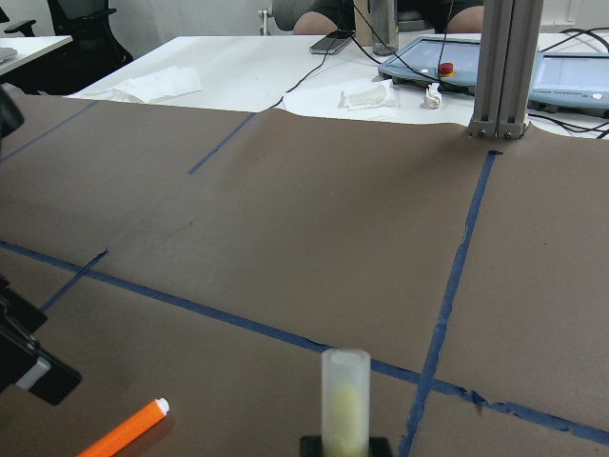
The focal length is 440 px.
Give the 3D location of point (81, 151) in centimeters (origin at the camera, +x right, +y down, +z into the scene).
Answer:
(-39.3, -13.2, 77.0)

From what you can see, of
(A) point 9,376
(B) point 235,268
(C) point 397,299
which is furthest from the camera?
(B) point 235,268

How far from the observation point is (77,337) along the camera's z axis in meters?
0.44

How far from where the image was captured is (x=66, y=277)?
515 mm

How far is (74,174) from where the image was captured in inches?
27.90

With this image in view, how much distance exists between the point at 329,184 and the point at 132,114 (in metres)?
0.49

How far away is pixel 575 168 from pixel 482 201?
12.4 cm

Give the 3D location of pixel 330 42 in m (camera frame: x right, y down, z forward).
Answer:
(0.073, -0.537, 1.280)

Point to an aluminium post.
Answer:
[504, 68]

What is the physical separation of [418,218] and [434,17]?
3.838 feet

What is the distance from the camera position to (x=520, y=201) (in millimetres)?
490

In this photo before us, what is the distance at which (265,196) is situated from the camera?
576 millimetres

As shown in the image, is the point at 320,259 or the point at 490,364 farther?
the point at 320,259

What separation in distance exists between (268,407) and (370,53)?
105.0 centimetres

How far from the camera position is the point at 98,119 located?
0.87 metres

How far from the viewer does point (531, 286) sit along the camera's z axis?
0.40 metres

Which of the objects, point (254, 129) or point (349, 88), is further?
point (349, 88)

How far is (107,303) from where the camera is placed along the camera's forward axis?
472 mm
